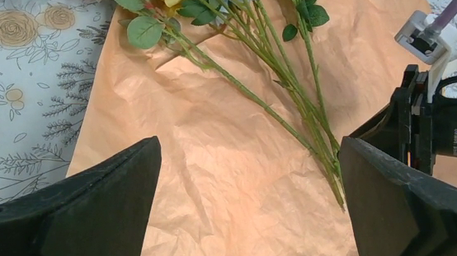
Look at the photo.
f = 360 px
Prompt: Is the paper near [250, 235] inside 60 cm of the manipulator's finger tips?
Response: yes

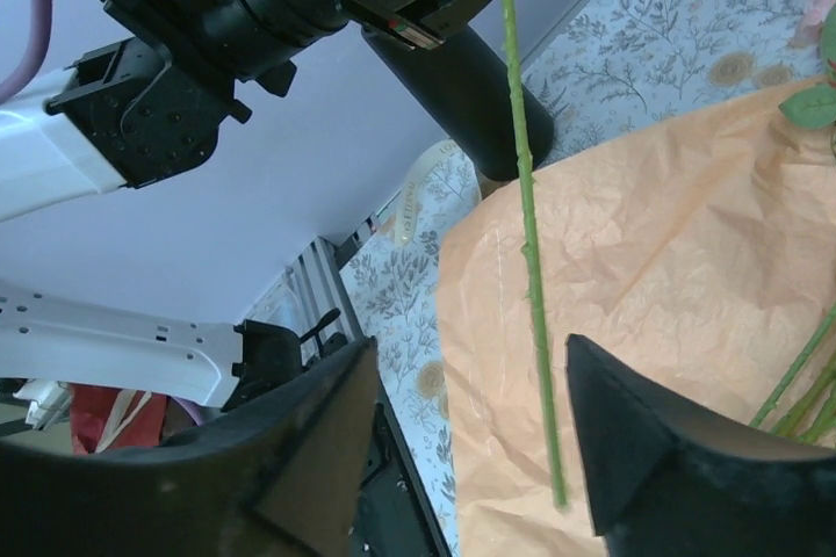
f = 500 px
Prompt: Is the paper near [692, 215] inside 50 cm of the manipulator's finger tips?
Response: yes

